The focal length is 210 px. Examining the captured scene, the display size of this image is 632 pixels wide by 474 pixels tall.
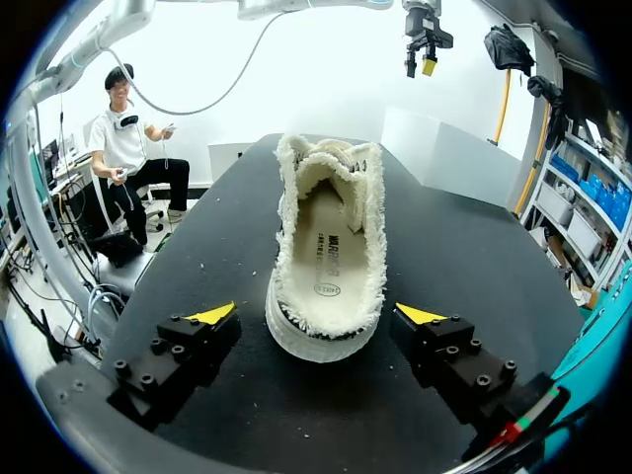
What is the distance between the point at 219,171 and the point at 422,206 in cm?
123.1

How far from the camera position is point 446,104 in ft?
3.924

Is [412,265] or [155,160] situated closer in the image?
[412,265]

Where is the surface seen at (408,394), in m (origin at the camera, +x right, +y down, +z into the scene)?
(0.059, 0.104, 0.096)

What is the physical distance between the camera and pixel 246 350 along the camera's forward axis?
0.382 feet

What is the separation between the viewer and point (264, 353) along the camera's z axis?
117mm

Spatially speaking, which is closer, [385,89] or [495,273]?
[495,273]

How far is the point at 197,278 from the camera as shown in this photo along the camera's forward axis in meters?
0.157

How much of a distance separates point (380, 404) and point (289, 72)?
1680 millimetres

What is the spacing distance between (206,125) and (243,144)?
69.2 cm

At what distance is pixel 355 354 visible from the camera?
0.122 metres

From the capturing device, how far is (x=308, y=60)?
1.088 meters

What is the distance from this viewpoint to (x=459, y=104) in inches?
46.02

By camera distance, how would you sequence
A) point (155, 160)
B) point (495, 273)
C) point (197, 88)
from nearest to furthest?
point (495, 273) < point (155, 160) < point (197, 88)

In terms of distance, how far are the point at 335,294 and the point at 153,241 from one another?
163.2 centimetres

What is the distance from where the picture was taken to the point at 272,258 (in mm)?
187

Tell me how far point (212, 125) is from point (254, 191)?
5.159ft

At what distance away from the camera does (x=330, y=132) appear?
144.1 centimetres

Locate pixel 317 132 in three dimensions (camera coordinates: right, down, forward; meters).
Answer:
(-0.008, -0.782, 1.443)

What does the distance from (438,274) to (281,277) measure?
16.6 cm

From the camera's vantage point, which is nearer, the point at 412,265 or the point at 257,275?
the point at 257,275

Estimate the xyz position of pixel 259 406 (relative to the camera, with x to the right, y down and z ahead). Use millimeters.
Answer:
(-35, 100, 87)

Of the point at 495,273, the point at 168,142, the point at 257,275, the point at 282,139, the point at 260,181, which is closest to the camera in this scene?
the point at 282,139
